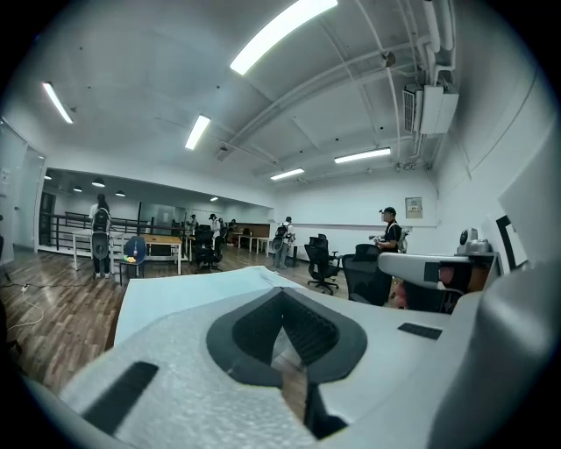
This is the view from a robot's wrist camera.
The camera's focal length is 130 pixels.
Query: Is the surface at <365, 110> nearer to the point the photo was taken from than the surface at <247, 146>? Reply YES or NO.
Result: YES
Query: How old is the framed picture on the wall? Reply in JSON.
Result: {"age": null, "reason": "can't tell from the photo"}
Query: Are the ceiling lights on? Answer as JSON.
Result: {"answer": "yes"}
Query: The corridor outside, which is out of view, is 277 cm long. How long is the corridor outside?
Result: 277 cm
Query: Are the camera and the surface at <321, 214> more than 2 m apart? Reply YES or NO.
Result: YES
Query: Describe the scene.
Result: A fisheye view shows a large white-walled room with a wood-look floor, desks and black office chairs. Several people are standing around the room under long ceiling lights. A dark, angular gripper and pale surfaces fill the foreground.
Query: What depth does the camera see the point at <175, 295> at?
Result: 0.62 m
